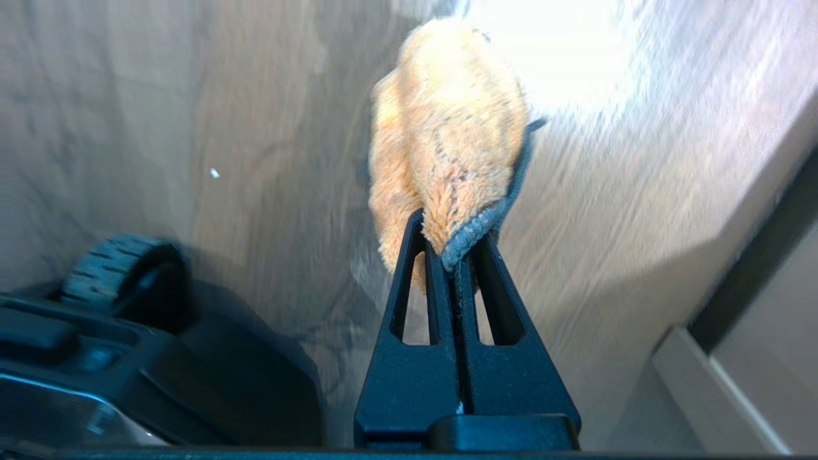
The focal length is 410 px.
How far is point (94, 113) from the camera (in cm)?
46.1
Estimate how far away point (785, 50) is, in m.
0.38
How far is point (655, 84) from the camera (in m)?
0.40
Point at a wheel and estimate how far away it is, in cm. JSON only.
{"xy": [126, 282], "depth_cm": 42.4}
